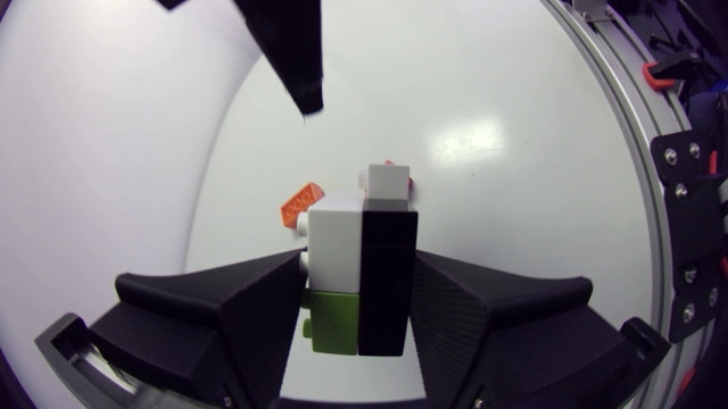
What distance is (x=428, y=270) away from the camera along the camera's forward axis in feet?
0.219

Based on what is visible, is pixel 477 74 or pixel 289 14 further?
pixel 477 74

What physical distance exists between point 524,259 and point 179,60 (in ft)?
3.158

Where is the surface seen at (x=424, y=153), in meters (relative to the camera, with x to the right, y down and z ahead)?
(0.078, -0.033, 0.269)

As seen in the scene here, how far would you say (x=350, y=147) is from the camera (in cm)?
34.0

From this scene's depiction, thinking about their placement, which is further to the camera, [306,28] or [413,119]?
[413,119]

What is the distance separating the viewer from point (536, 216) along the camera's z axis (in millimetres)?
177

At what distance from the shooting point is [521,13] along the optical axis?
9.62 inches

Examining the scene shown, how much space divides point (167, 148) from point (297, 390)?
2.228 feet

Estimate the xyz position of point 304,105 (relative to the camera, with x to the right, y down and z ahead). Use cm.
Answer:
(-2.4, -4.0, 12.4)

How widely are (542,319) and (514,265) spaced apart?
0.590ft

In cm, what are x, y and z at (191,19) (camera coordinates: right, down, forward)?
(-58.3, -60.0, 66.2)

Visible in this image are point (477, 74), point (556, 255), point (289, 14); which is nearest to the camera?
point (289, 14)

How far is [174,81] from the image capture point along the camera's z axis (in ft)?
2.034

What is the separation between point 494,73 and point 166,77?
838 mm

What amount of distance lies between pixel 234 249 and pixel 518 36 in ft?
1.834

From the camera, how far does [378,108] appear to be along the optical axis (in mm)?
338

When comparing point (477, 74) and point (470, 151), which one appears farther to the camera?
point (477, 74)

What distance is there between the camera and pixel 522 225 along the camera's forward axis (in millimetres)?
183

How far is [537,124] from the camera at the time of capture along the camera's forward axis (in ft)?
0.656

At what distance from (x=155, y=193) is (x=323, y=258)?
0.699 m

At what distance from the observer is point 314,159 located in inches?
14.89

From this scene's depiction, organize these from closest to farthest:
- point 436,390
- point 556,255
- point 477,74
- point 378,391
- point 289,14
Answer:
point 436,390
point 289,14
point 556,255
point 378,391
point 477,74
